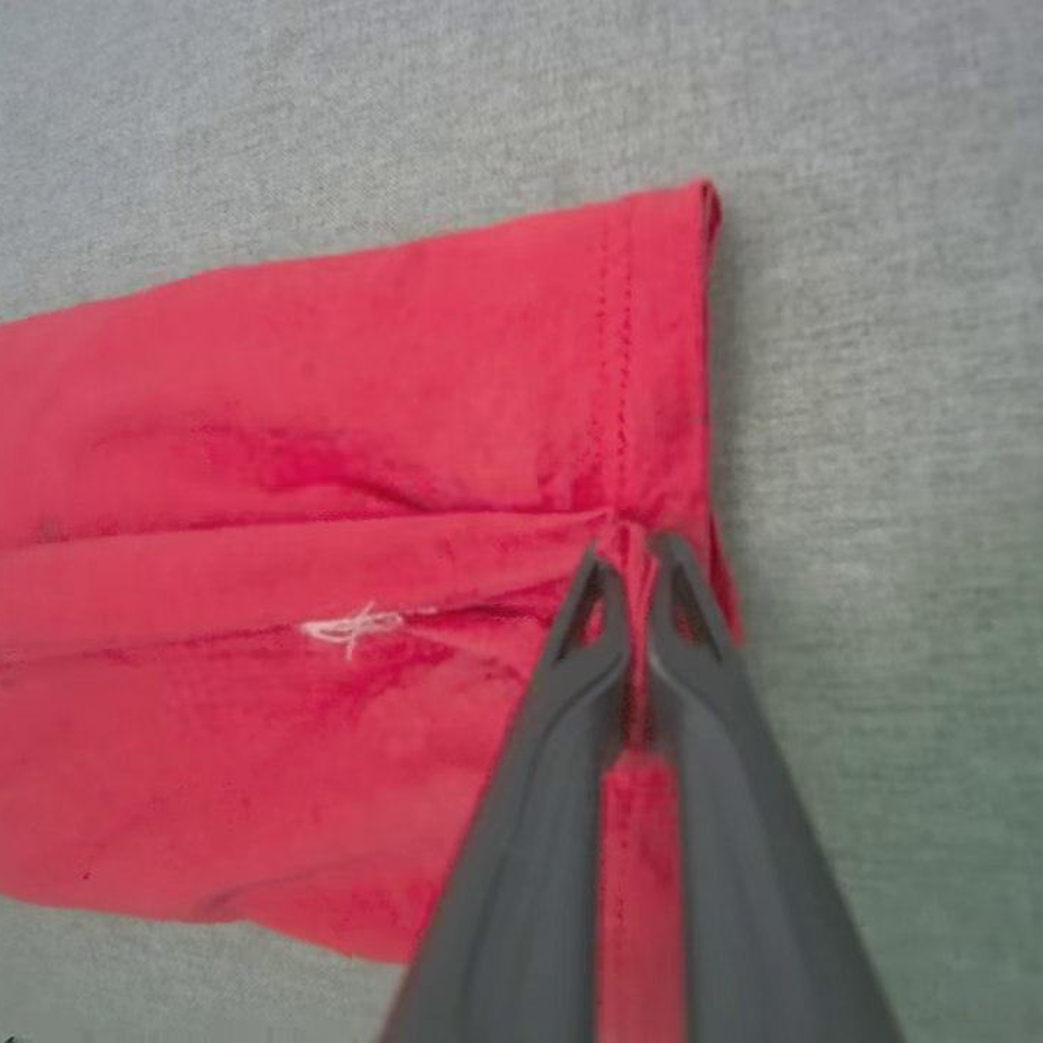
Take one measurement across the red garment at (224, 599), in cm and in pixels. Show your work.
Actual size ≈ 13.9 cm
Edge pixels: (168, 284), (284, 930)
Size in pixels = sqrt((284 - 168)^2 + (930 - 284)^2) = 656 px
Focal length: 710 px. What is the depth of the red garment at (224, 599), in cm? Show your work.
Distance = focal length * actual size / size in pixels = 710 * 13.9 / 656 = 15.0 cm
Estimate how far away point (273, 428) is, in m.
0.139
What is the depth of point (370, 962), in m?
0.136
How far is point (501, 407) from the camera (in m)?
0.123
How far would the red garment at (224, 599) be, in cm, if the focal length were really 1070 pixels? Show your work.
Distance = focal length * actual size / size in pixels = 1070 * 13.9 / 656 = 22.7 cm
